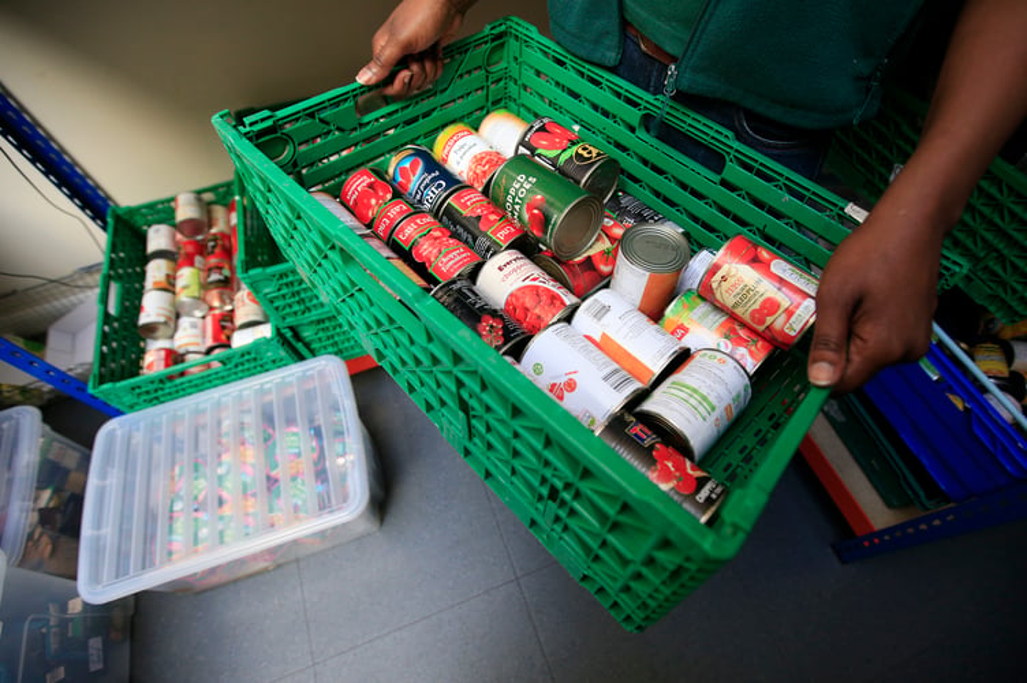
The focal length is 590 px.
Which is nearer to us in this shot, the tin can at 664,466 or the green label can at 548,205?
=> the tin can
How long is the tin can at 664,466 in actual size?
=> It's 10.4 centimeters long.
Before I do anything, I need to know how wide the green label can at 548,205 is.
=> The green label can at 548,205: about 6.2 centimeters.
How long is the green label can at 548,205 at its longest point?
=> About 11.5 centimeters, I think.
